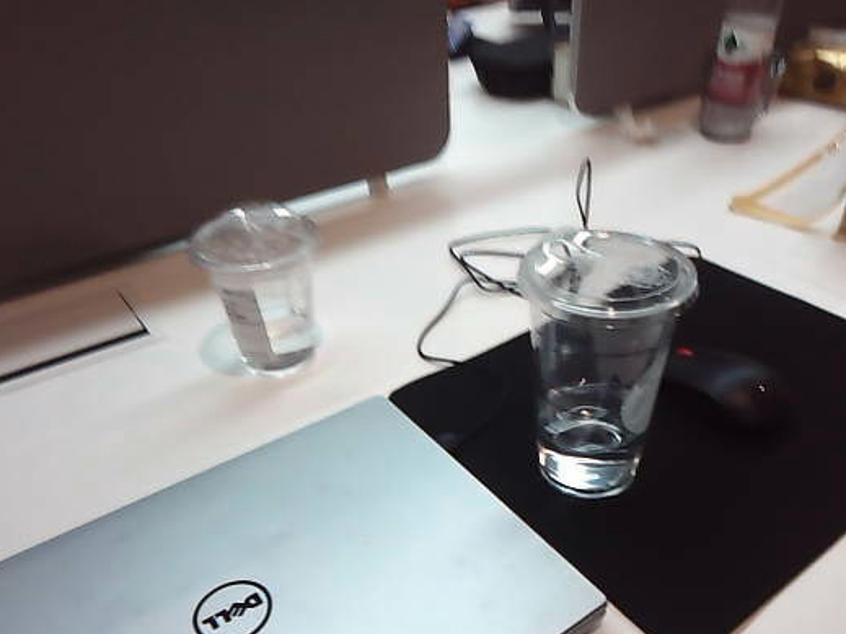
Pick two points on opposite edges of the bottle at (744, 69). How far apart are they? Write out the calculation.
True size ~ 6.7 cm
Edge pixels: (714, 63), (769, 74)
Size in the image = sqrt((769 - 714)**2 + (74 - 63)**2) = 56 px
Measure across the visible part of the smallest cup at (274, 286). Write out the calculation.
True size ~ 12.9 cm
Edge pixels: (236, 207), (310, 358)
Size in the image = sqrt((310 - 236)**2 + (358 - 207)**2) = 168 px
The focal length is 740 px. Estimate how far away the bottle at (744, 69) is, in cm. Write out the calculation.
Depth = focal length * true size / size in the image = 740 * 6.7 / 56 = 88.5 cm
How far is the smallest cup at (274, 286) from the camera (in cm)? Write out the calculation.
Depth = focal length * true size / size in the image = 740 * 12.9 / 168 = 56.8 cm
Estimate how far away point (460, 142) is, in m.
1.004
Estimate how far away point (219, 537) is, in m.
0.429
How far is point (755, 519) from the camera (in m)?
0.450
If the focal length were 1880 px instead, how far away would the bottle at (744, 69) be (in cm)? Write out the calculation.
Depth = focal length * true size / size in the image = 1880 * 6.7 / 56 = 224.9 cm
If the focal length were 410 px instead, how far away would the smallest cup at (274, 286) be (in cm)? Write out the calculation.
Depth = focal length * true size / size in the image = 410 * 12.9 / 168 = 31.5 cm
